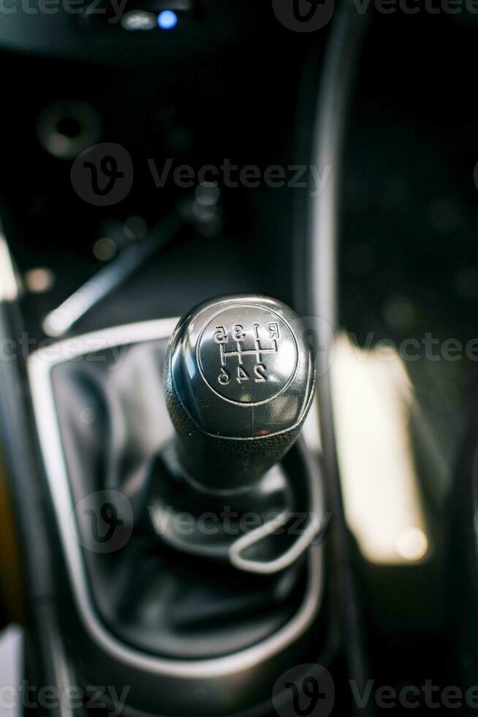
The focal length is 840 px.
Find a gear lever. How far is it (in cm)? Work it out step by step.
Position in the image: (237, 388)
Opposite edges: (219, 492), (253, 295)
Size in the image = √((253 − 219)² + (492 − 295)²) = 200 px
Actual size ≈ 6.8 cm
Depth = focal length × actual size ÷ size in the image = 840 × 6.8 ÷ 200 = 28.6 cm
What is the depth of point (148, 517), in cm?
35.7
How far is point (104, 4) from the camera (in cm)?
37.6
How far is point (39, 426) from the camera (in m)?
0.375
